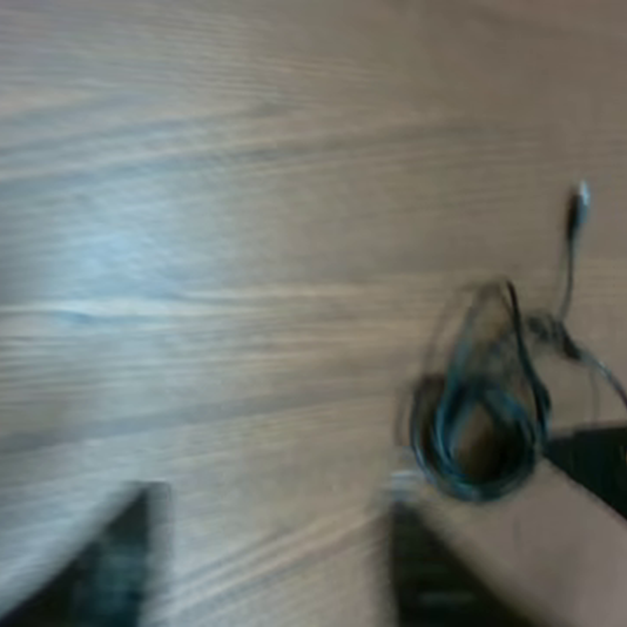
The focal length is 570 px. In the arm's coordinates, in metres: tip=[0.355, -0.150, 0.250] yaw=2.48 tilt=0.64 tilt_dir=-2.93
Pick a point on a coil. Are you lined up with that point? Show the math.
Coil: at (483, 410)
Going straight down, the gripper lands at: (87, 378)
Error right in the image ≈ 0.305 m
Error up in the image ≈ -0.036 m
Image right, in the arm's axes = (cos(yaw), sin(yaw)) = (cos(2.48), sin(2.48)) = (-0.789, 0.614)
Image up, in the arm's axes = (-sin(yaw), cos(yaw)) = (-0.614, -0.789)
Move = error right · image right + error up · image up = 0.305 · (-0.789, 0.614) + (-0.036) · (-0.614, -0.789) = (-0.219, 0.216) m
New position = tip + move = (0.355, -0.150) + (-0.219, 0.216) = (0.136, 0.066) m
Distance to move = √((-0.219)² + 0.216²) = 0.308 m
Lined up (within 0.02 m)? 0.308 ≥ 0.02, so no
